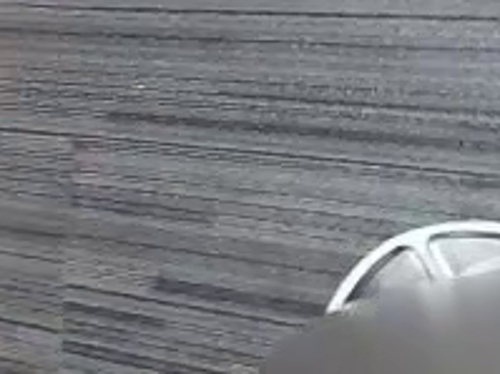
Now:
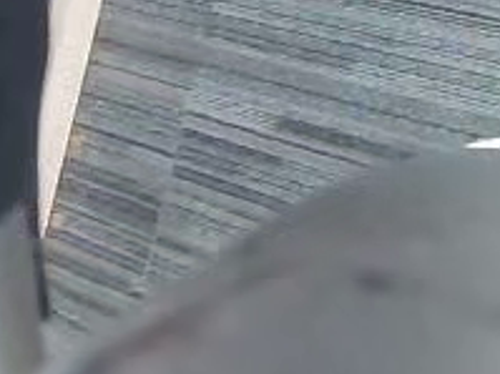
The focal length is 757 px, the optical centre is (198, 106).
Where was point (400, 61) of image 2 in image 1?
[255, 210]
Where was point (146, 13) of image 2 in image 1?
[13, 192]
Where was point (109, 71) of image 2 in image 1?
out of view
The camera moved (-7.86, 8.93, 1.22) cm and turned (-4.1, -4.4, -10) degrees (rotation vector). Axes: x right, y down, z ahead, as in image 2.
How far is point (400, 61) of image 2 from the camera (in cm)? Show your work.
In image 1: (255, 210)
Lens distortion: small
With the camera's turn undone = (255, 210) rotated by (4.1, 4.4, 10) degrees = (299, 169)
Shift in y = 169 − 61 = 108 px
Pixels from centre = 169 − 106 = 63 px
Depth = (focal length × move down − pixels from centre × move ahead) ÷ shift = (757 × 8.93 − 63 × 1.22) ÷ 108 = (6760.01 − 76.86) ÷ 108 = 6683.15 ÷ 108 = 61.9 cm
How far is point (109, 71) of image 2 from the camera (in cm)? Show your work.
In image 1: out of view, so can't triangulate
Depth ≈ 74.2 cm
